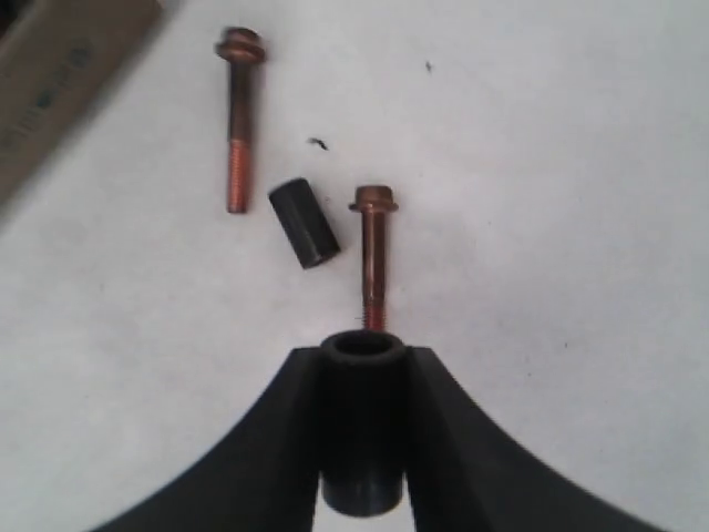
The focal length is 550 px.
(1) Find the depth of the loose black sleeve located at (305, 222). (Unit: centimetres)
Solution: ~21.0 centimetres
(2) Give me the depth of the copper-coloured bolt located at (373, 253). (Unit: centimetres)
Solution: ~21.0 centimetres
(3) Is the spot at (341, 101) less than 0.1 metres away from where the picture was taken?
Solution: No
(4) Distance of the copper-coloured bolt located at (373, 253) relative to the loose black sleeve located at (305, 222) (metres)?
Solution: ~0.029 metres
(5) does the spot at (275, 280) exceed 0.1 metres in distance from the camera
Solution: Yes
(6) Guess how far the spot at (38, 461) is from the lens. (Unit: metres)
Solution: ~0.214 metres
